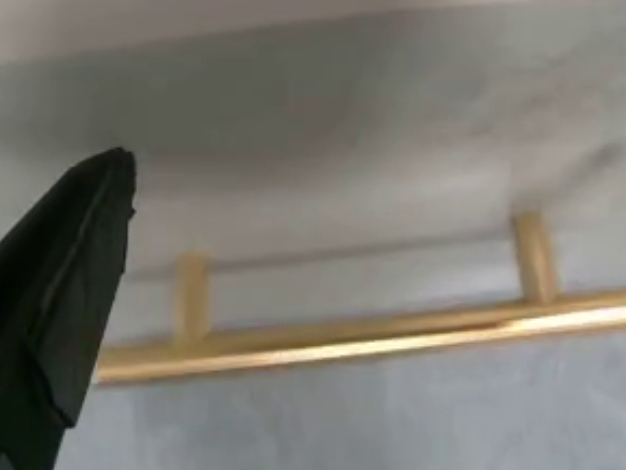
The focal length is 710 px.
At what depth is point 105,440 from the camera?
2.292ft

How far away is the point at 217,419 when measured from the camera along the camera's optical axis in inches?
26.97

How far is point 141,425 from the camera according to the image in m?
0.697

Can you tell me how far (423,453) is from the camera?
2.115 feet

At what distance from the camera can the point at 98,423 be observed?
700 mm

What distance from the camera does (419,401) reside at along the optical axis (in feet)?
2.154

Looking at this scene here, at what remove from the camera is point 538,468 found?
0.624m

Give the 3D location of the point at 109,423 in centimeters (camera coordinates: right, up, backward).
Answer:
(-19.4, -18.0, -70.3)

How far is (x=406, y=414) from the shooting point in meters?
0.655

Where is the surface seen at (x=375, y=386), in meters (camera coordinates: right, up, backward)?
(0.059, -0.140, -0.666)

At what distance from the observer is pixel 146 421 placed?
69.7 centimetres

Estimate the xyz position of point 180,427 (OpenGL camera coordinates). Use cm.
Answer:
(-12.4, -18.1, -68.9)
